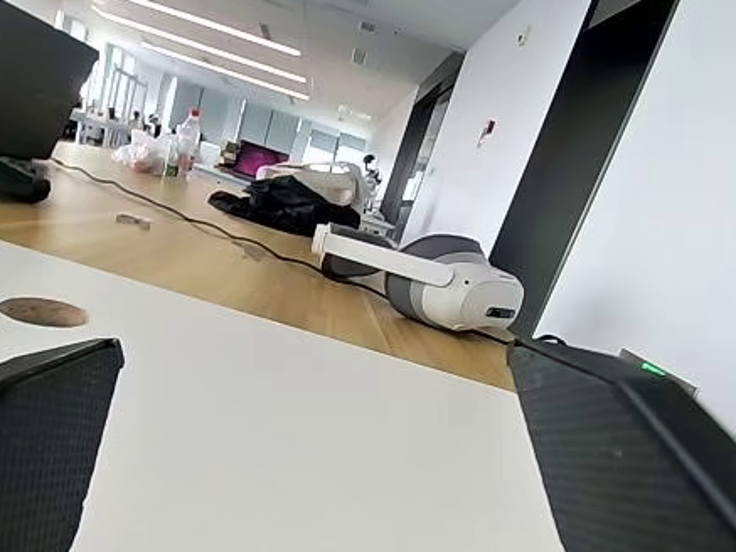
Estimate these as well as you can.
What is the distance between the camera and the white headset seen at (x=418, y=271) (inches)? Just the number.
23.3
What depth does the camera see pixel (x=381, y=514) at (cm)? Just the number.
20.6
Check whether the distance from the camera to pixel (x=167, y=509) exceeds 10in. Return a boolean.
False
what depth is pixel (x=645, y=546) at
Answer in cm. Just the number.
6.2
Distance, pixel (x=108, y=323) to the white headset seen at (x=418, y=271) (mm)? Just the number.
365
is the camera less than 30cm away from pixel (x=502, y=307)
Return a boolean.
False
